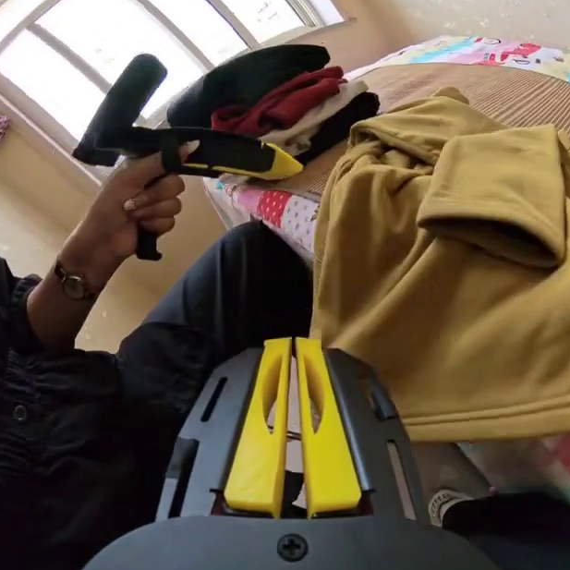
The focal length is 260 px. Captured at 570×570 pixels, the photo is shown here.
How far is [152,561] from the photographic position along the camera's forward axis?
0.091 ft

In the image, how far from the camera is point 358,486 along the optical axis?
0.170ft

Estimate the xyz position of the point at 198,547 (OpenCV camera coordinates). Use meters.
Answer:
(-0.018, 0.050, 0.032)

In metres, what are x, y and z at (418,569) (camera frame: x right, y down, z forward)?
(0.027, 0.053, 0.026)

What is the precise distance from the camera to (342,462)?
0.058 metres

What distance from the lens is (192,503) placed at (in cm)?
4.6

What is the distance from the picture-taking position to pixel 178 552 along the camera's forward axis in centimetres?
3.0

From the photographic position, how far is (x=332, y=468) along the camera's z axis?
2.23 inches

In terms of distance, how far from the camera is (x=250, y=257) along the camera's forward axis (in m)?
0.411

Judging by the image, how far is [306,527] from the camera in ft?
0.123

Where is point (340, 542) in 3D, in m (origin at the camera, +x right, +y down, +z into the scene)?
(0.011, 0.050, 0.034)

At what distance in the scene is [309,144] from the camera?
42.8 centimetres
